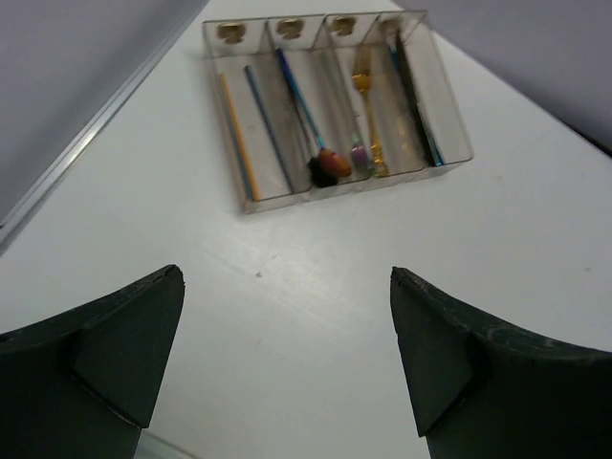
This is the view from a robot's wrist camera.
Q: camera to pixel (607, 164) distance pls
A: 0.646 m
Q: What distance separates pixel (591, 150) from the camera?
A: 0.643 m
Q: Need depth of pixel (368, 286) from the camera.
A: 0.493 m
